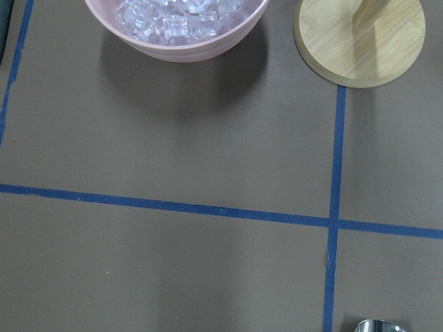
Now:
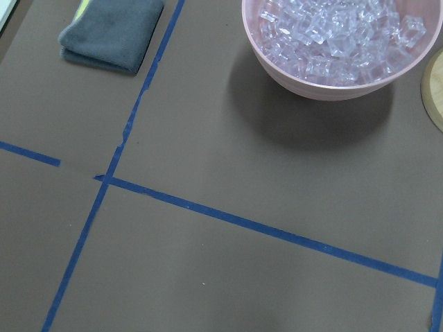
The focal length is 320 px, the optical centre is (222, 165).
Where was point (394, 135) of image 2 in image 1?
[273, 85]
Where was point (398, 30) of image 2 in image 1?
out of view
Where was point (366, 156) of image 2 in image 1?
[249, 112]
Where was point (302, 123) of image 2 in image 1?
[182, 89]
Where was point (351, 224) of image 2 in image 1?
[243, 182]
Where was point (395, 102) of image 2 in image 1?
[270, 52]
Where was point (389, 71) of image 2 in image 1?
[246, 17]
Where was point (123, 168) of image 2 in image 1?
[2, 171]
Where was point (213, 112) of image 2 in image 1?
[88, 94]
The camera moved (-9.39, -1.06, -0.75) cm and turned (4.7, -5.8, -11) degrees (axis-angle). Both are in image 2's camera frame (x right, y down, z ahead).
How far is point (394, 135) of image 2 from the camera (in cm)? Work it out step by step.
Match in image 1: (273, 85)
Lens distortion: small
Corrected for the turn = (273, 85) rotated by (-4.7, 5.8, 11) degrees = (318, 125)
Shift in x = 318 − 394 = -76 px
Pixels from centre = 318 − 222 = 96 px
Depth = (focal length × move right − pixels from centre × move ahead) ÷ shift = (320 × (-9.39) − 96 × (-0.75)) ÷ (-76) = (-3004.8 − (-72)) ÷ (-76) = -2932.8 ÷ (-76) = 38.6 cm
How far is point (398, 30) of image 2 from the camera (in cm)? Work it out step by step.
Match in image 1: out of view, so can't triangulate
Estimated depth ≈ 35.0 cm
